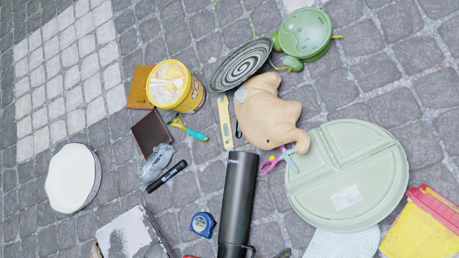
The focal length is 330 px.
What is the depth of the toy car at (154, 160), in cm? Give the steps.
Opposite edges: (168, 144), (142, 183)
True size across the line of sight ≈ 11.8 cm
Apparent size = sqrt((168 - 142)^2 + (183 - 144)^2) = 47 px
Depth = focal length * true size / apparent size = 330 * 11.8 / 47 = 82.9 cm
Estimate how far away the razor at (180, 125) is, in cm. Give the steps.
Opposite edges: (168, 120), (208, 139)
True size across the line of sight ≈ 11.0 cm
Apparent size = sqrt((208 - 168)^2 + (139 - 120)^2) = 44 px
Depth = focal length * true size / apparent size = 330 * 11.0 / 44 = 82.5 cm
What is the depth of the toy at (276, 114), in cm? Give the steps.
Opposite edges: (270, 71), (270, 150)
True size across the line of sight ≈ 16.7 cm
Apparent size = 150 - 71 = 79 px
Depth = focal length * true size / apparent size = 330 * 16.7 / 79 = 69.8 cm
